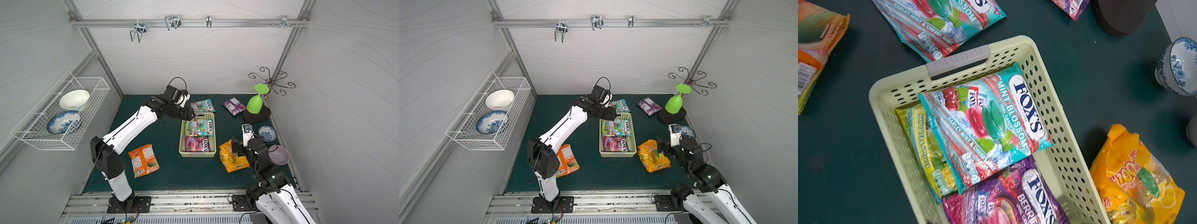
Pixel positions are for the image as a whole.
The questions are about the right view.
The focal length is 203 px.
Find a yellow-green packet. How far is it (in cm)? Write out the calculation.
Pixel: (924, 147)
Edge pixels: (908, 107), (946, 195)
Size in the image = sqrt((946 - 908)**2 + (195 - 107)**2) = 96 px
True size ~ 12.0 cm
Depth = focal length * true size / size in the image = 203 * 12.0 / 96 = 25.4 cm
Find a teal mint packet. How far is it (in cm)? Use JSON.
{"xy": [989, 125], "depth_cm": 27.5}
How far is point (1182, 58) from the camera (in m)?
0.422
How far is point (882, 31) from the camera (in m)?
0.292
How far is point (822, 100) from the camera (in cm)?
26.2
